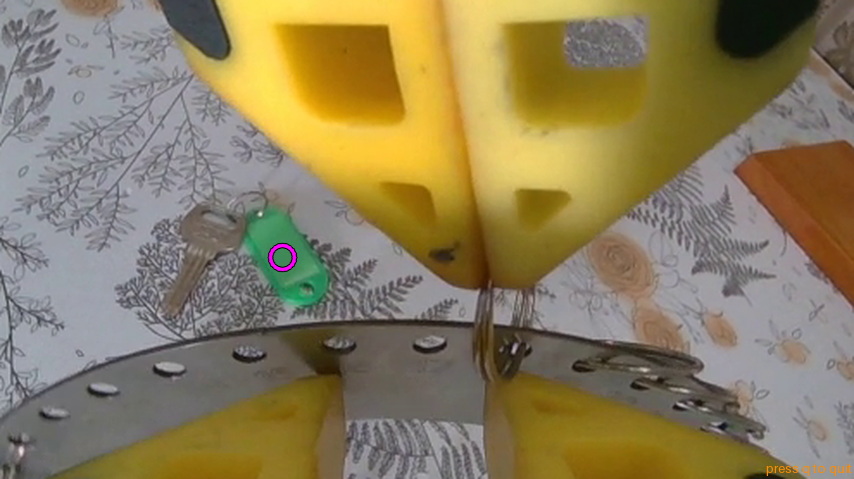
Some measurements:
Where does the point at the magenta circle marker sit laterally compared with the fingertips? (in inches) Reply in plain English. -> The lateral offset of the point at the magenta circle marker from the gripper fingertips is 2.0 inches to the left.
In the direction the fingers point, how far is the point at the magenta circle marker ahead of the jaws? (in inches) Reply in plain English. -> In the pointing direction, the distance still to close between the jaws and the point at the magenta circle marker is 6.2 inches.
